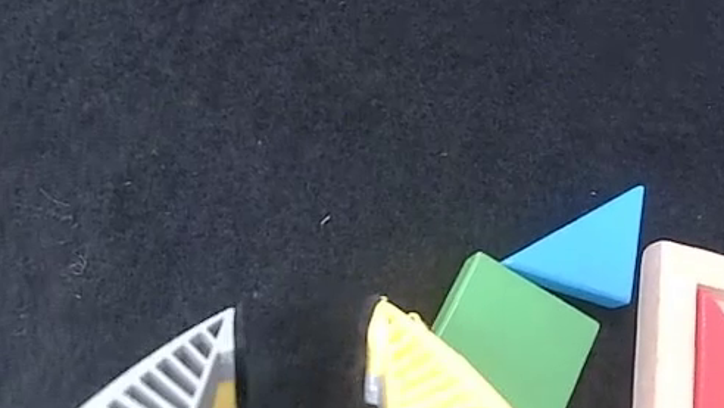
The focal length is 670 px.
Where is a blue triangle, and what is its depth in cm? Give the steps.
Pixel: (586, 259)
Edges: (572, 223), (618, 305)
Apparent size = √((618 - 572)² + (305 - 223)²) = 94 px
True size ≈ 2.3 cm
Distance from the camera = focal length · true size / apparent size = 670 · 2.3 / 94 = 16.4 cm
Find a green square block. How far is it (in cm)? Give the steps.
Pixel: (521, 336)
Edges: (443, 304), (574, 383)
Apparent size = √((574 - 443)² + (383 - 304)²) = 153 px
True size ≈ 3.5 cm
Distance from the camera = focal length · true size / apparent size = 670 · 3.5 / 153 = 15.3 cm
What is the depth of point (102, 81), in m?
0.179
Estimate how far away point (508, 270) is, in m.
0.165
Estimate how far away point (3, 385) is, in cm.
15.3
